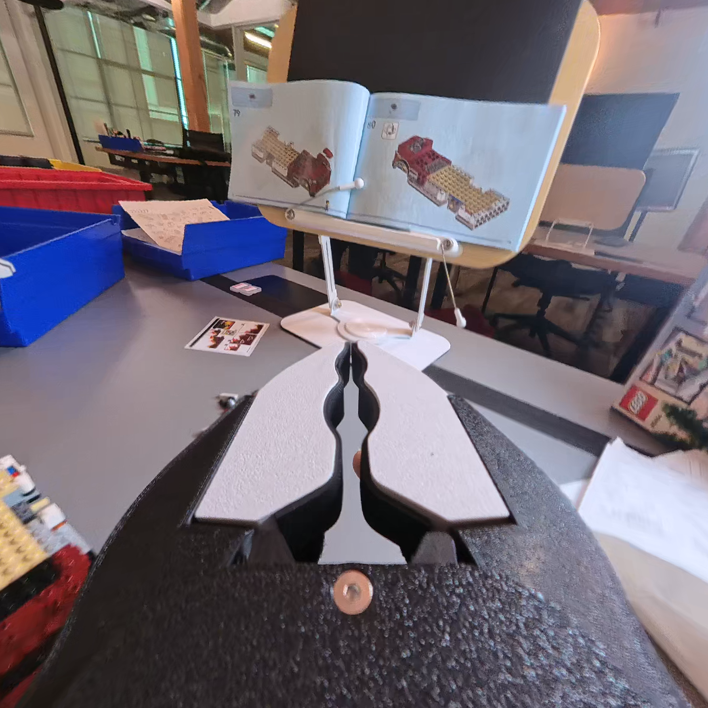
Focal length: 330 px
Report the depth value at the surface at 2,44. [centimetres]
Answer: 470.9 cm, roughly.
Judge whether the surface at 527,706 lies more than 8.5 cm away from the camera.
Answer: no
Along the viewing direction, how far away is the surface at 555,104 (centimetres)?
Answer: Roughly 30.5 cm.
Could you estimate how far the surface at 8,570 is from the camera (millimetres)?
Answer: 166 mm.
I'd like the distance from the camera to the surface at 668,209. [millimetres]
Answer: Roughly 1989 mm from the viewpoint.
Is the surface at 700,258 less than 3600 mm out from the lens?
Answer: yes
